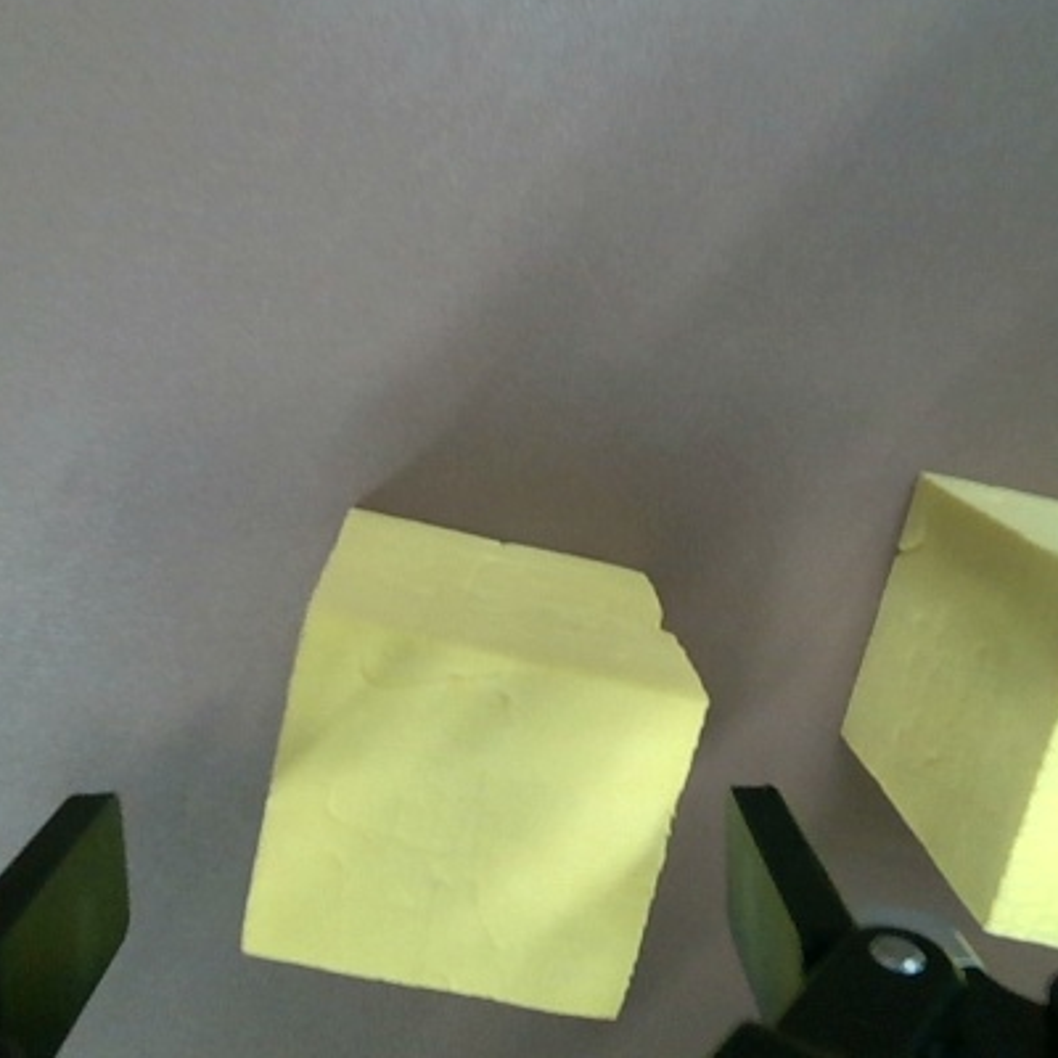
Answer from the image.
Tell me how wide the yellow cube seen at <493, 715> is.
5.7 centimeters

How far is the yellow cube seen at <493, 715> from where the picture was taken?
14.4 centimeters

